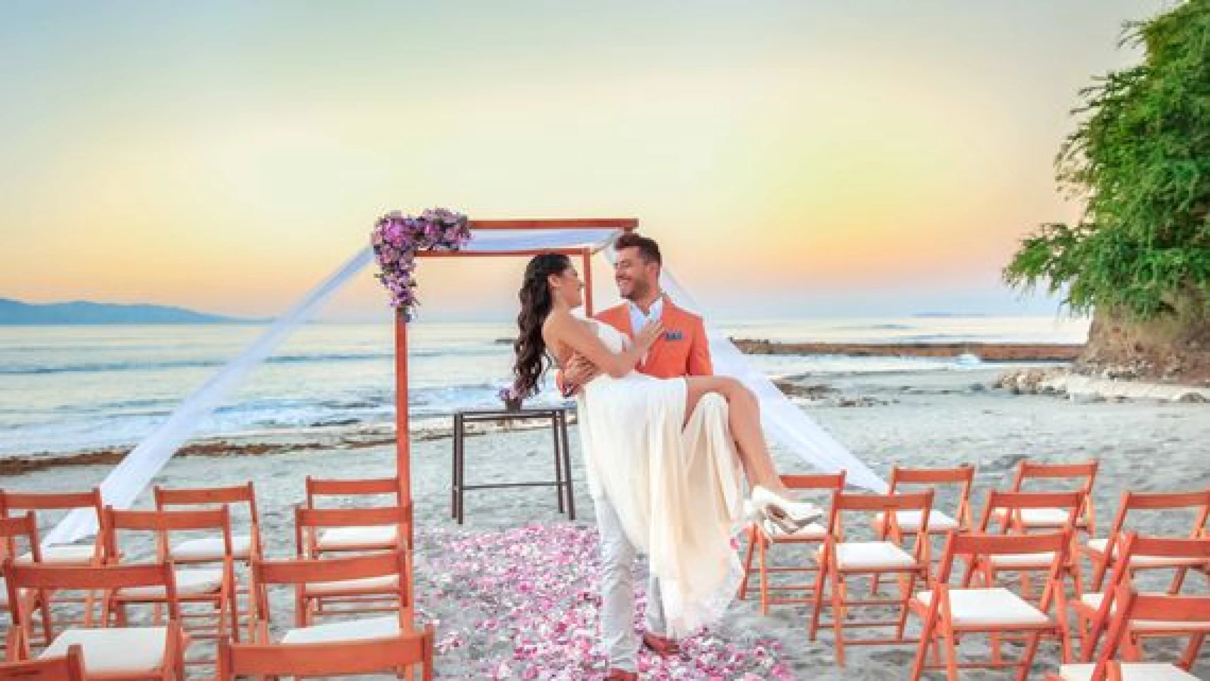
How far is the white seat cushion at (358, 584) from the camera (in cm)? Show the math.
Endpoints: (305, 591), (400, 582)
True span ≈ 39.2 cm
Span in the image = √((400 − 305)² + (591 − 582)²) = 95 px
Focal length ≈ 1000 px
Depth = focal length × true span / span in the image = 1000 × 39.2 / 95 = 412.6 cm
